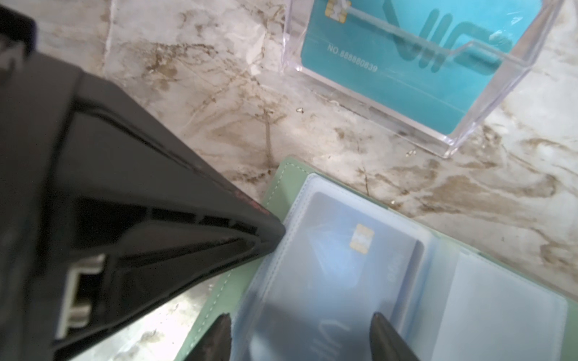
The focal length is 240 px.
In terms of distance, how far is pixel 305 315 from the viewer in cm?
9.9

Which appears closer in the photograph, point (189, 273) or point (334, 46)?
point (189, 273)

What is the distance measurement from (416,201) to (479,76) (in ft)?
0.19

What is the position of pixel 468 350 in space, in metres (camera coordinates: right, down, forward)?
(0.074, 0.065, 0.094)

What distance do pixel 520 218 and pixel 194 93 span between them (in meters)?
0.18

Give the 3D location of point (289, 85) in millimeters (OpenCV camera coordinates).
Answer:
(1, -51, 142)

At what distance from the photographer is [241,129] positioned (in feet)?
0.45

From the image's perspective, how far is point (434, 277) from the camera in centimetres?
10.0

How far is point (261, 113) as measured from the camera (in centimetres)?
13.8

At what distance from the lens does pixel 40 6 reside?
16.8cm

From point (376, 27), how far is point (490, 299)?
123 mm

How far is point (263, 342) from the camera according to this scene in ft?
0.32

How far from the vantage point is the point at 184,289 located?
8.9 cm

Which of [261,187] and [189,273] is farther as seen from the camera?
[261,187]

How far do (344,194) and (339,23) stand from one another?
7.7 centimetres

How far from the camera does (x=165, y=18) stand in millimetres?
160

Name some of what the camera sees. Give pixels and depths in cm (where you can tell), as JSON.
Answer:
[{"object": "marble tabletop", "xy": [184, 87], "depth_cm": 14.6}, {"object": "blue card", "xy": [334, 274], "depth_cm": 10.2}, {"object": "clear stand", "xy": [445, 142]}, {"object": "teal card", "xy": [409, 87], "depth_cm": 11.6}]
